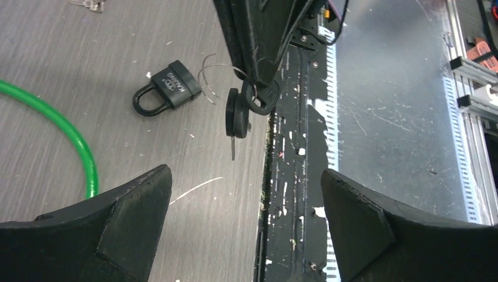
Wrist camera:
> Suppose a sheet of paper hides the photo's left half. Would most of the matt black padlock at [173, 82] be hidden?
yes
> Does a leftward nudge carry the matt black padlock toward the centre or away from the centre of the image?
away from the centre
